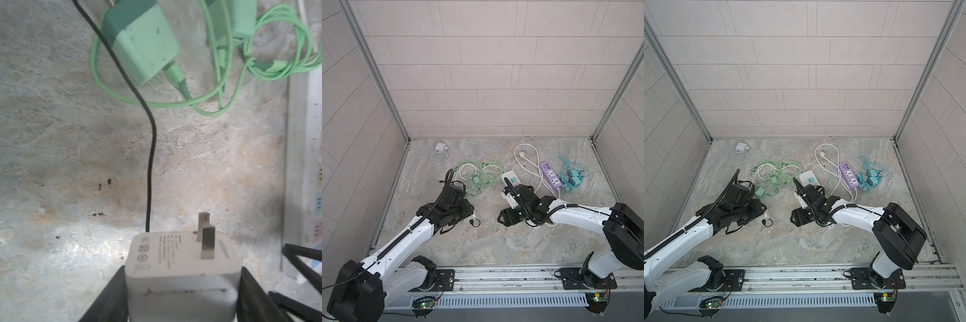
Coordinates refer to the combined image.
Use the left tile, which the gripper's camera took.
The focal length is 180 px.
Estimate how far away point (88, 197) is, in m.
0.15
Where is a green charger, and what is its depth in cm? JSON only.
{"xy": [143, 41], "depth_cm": 12.7}
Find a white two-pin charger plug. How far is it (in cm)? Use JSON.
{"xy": [182, 259], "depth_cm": 8.0}
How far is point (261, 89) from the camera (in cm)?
22.9
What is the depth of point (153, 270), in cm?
7.5
